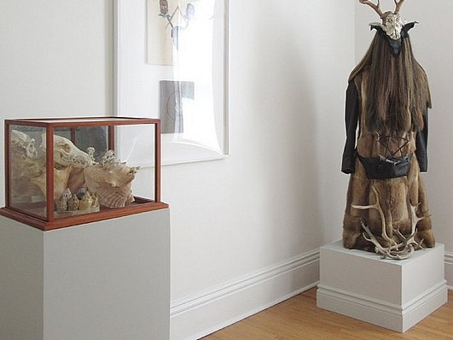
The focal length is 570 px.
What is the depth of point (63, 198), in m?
1.694
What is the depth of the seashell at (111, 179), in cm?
181.7
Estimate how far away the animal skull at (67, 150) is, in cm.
175.4
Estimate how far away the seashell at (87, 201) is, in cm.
174.3
